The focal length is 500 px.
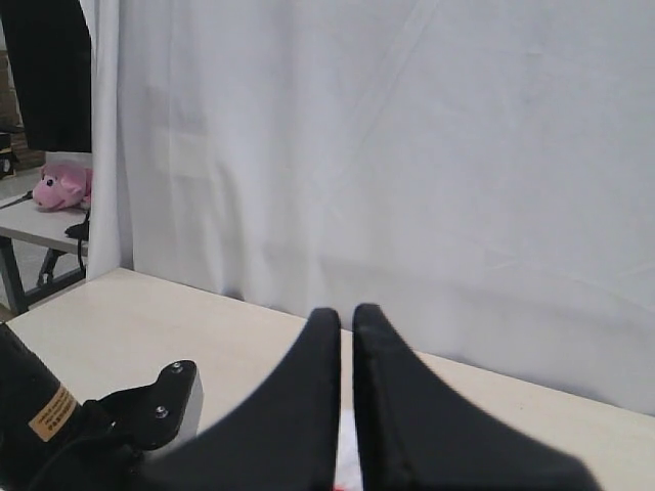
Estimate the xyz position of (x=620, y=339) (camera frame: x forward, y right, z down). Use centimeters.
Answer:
(65.6, 37.9, 14.6)

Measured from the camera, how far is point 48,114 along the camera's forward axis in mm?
1159

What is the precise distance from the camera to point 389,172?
72.9cm

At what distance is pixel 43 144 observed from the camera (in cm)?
120.7

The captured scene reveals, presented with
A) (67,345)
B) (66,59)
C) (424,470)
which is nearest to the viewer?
(424,470)

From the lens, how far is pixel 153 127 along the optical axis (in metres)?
0.870

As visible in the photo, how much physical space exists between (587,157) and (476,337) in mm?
293

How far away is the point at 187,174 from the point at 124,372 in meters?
0.336

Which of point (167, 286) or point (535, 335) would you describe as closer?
point (535, 335)

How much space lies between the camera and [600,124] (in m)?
0.600

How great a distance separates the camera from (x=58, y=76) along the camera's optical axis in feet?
3.590

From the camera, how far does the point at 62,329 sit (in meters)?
0.806

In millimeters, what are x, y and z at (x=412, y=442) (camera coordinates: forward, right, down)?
(61, 10, 26)

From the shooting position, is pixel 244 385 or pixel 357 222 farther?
pixel 357 222

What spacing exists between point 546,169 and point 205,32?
0.536 meters

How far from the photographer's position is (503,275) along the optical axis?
2.295ft

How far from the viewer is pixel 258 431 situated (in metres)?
0.066

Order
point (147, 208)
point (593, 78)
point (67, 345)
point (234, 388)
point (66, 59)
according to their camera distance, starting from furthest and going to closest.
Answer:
point (66, 59) → point (147, 208) → point (67, 345) → point (234, 388) → point (593, 78)

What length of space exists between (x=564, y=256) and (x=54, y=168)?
1.214 m

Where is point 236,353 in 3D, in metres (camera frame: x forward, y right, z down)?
(0.762, -0.135, 0.192)

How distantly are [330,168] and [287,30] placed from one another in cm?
20.8

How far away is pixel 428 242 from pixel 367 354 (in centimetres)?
65.7
